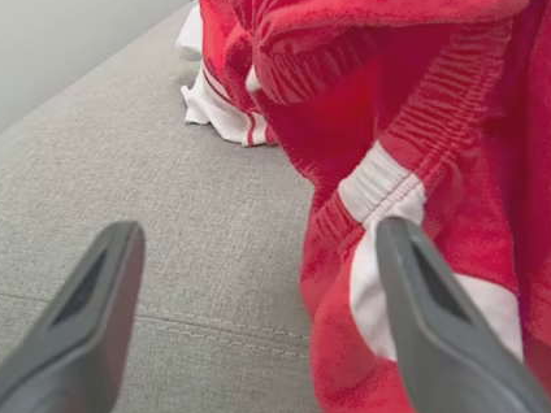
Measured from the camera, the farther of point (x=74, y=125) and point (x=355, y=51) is point (x=74, y=125).
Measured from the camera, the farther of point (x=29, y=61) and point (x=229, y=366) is point (x=29, y=61).
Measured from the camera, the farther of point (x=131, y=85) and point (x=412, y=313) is point (x=131, y=85).
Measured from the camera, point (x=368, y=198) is 17.7 cm away.
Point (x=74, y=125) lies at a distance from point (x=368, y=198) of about 34.4 cm.
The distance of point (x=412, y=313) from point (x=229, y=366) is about 23.7 cm.
